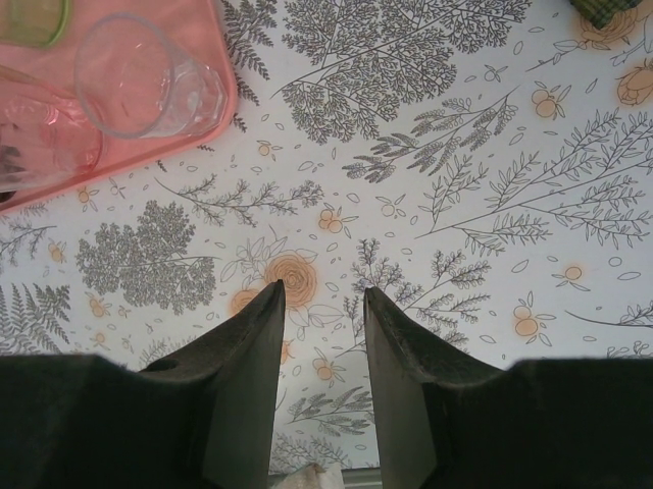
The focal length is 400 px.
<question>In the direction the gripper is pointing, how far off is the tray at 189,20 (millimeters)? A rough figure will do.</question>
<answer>209 millimetres</answer>
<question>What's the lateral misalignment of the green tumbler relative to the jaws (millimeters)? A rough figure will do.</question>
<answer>223 millimetres to the left</answer>
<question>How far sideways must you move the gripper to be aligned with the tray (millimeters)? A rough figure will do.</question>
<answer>94 millimetres to the left</answer>
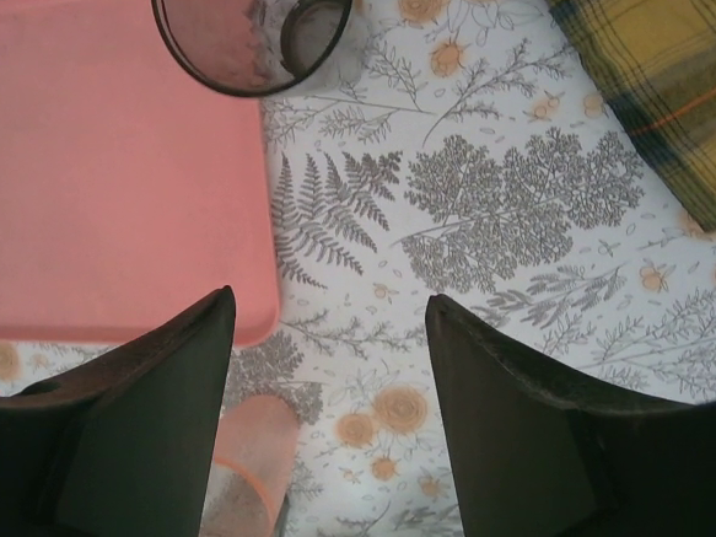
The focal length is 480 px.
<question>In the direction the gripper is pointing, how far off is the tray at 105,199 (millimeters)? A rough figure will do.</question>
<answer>183 millimetres</answer>
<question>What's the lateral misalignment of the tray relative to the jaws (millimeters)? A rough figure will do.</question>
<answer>179 millimetres to the left</answer>
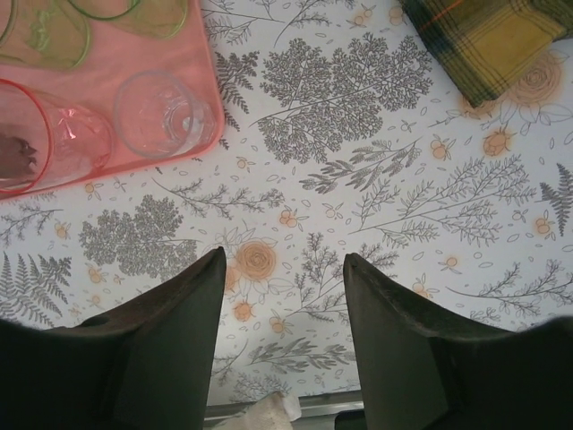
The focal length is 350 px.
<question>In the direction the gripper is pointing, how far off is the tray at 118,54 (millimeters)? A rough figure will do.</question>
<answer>241 millimetres</answer>
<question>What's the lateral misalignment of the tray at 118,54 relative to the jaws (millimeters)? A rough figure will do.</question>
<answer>158 millimetres to the left</answer>
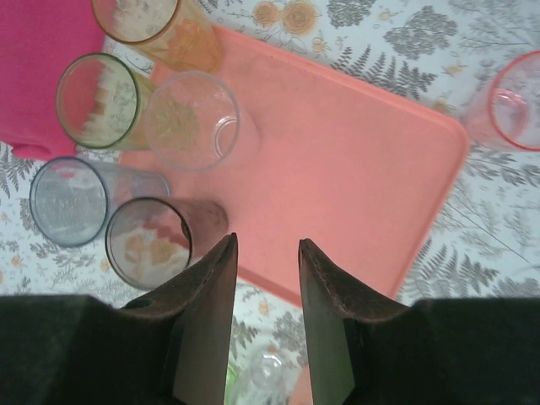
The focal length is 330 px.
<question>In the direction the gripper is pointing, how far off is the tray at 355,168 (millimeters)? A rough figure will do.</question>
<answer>198 millimetres</answer>
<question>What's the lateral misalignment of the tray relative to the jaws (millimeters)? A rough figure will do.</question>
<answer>98 millimetres to the right</answer>
